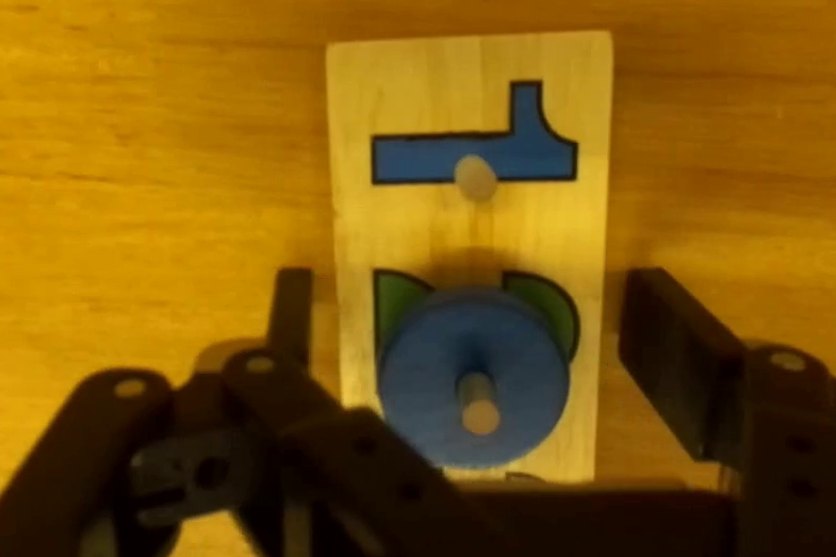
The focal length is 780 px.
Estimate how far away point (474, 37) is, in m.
0.16
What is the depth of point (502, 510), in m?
0.09
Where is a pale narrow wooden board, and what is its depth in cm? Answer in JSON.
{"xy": [408, 87], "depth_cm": 15.9}
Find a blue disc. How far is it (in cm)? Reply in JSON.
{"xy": [470, 332], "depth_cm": 15.4}
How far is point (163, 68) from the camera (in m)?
0.16
